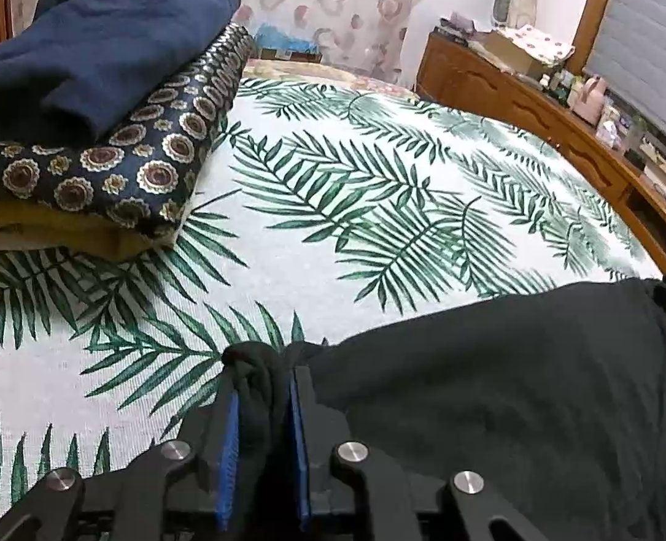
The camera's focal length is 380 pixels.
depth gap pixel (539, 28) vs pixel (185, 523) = 156.8 cm
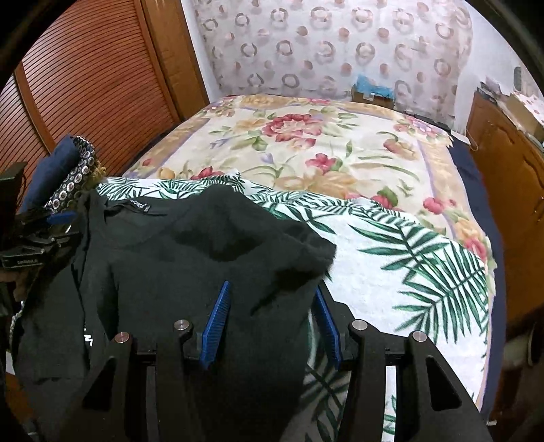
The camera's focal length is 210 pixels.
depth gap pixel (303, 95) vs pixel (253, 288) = 142.6 cm
